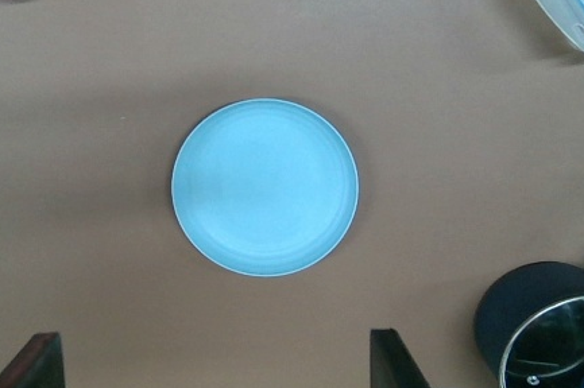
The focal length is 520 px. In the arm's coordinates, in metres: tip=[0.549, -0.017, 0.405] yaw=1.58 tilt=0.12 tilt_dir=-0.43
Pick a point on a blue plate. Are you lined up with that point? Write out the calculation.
Blue plate: at (266, 171)
Where the gripper would land: (259, 117)
Gap right in the picture ≈ 0.007 m
Gap up in the picture ≈ -0.061 m
Picture right, in the arm's axes = (cos(yaw), sin(yaw)) = (cos(1.58), sin(1.58)) = (-0.009, 1.000)
Picture up, in the arm's axes = (-sin(yaw), cos(yaw)) = (-1.000, -0.009)
Move = gap right · picture right + gap up · picture up = 0.007 · (-0.009, 1.000) + (-0.061) · (-1.000, -0.009) = (0.061, 0.008) m
Goal = tip + move = (0.549, -0.017) + (0.061, 0.008) = (0.610, -0.009) m
Distance to move = √(0.061² + 0.008²) = 0.062 m
Lined up (within 0.02 m)? 0.062 ≥ 0.02, so no
